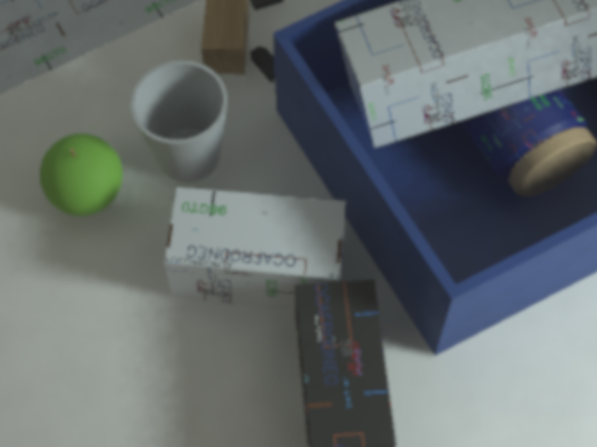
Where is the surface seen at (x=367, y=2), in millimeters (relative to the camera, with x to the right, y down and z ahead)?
(55, -179, 931)

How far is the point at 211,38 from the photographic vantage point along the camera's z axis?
3.288 feet

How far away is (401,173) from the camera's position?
3.239 feet

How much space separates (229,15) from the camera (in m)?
1.01

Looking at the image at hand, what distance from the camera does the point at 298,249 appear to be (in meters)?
0.88

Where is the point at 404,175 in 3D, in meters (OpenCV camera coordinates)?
(0.089, -0.041, 0.987)

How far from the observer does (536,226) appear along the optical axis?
0.97m

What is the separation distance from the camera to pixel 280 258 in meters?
0.88

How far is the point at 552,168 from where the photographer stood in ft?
3.07

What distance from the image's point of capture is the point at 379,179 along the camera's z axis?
85.3 cm

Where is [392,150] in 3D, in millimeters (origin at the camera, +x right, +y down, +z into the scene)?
(80, -63, 997)

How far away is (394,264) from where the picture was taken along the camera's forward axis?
904mm
